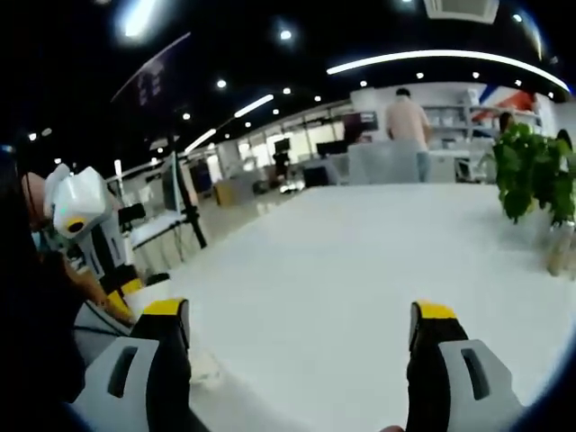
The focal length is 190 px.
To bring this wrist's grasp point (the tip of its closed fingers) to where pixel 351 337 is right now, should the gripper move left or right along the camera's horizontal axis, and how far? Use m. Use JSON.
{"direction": "right", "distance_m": 0.068}

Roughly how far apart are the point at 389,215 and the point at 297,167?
4.886 metres

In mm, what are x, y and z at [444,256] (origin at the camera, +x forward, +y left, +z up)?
(330, -328, -84)

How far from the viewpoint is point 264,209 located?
4289 millimetres

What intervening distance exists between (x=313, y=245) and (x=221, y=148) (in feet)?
19.720

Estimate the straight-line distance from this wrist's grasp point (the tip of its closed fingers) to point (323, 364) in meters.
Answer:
0.162

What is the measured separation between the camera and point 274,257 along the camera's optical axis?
522mm

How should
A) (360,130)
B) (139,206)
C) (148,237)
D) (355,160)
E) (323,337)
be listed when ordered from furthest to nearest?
(360,130) > (355,160) > (148,237) > (323,337) > (139,206)

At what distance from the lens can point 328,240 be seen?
1.805 feet

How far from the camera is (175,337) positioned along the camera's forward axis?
6.0 cm

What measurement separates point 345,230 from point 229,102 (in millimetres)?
4623

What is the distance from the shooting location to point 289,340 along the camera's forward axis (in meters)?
0.255

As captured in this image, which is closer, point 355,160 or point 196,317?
point 196,317

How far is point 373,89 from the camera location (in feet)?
12.823

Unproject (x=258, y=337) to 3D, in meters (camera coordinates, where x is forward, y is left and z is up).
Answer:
(0.271, 0.065, -0.197)

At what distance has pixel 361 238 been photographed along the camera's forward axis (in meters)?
0.512

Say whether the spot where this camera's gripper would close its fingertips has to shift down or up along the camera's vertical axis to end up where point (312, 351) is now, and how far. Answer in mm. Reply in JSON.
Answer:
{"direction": "down", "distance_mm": 136}

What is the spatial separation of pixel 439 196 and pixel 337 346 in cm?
76.7

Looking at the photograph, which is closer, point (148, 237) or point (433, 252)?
point (433, 252)

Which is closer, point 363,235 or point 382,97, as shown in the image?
point 363,235

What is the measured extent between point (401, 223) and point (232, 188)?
527.1cm

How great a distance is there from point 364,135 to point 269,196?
3346mm

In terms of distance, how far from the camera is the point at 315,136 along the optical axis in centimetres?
545.2

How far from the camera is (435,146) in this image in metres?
3.498

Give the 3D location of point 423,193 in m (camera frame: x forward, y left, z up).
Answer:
(0.741, -0.581, 0.117)

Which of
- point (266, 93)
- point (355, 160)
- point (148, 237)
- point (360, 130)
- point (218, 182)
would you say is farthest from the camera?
point (218, 182)

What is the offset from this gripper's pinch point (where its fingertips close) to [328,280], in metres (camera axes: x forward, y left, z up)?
(0.254, -0.054, -0.072)
